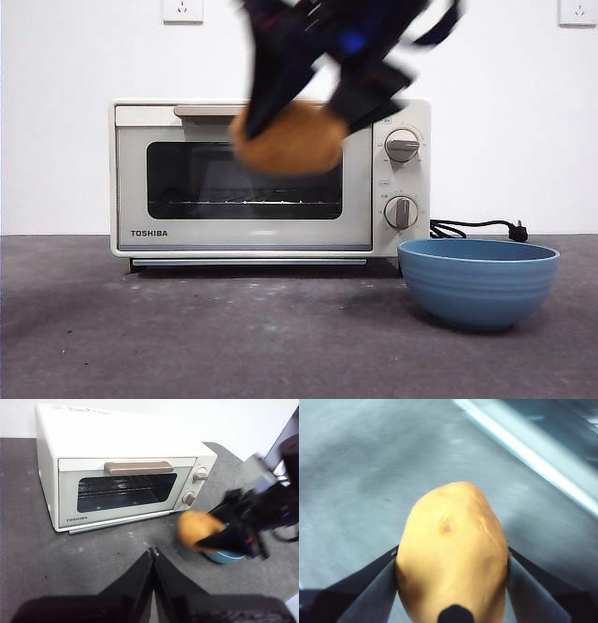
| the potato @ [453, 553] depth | 9 cm |
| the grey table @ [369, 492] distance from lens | 31 cm |
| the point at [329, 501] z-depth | 31 cm |
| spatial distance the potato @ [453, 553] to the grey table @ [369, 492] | 25 cm |
